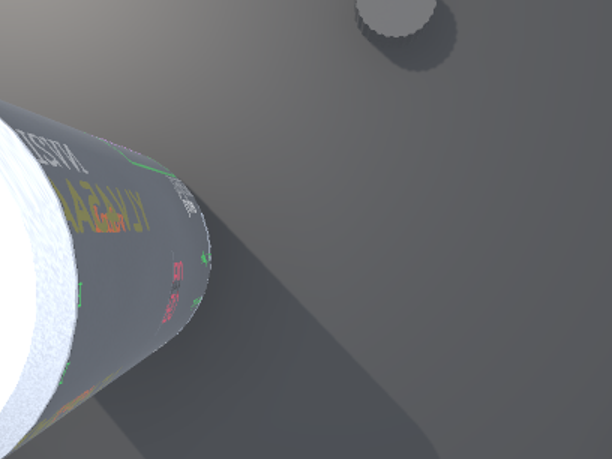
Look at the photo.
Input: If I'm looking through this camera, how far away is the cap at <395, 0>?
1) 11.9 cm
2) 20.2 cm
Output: 2) 20.2 cm
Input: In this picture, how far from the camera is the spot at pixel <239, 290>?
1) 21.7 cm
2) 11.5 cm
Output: 1) 21.7 cm
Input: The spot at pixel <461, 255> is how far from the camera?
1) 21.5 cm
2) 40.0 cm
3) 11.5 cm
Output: 1) 21.5 cm
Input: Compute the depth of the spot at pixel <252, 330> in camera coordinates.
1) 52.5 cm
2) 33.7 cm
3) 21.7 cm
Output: 3) 21.7 cm
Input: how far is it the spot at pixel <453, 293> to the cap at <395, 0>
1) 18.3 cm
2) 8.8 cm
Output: 2) 8.8 cm
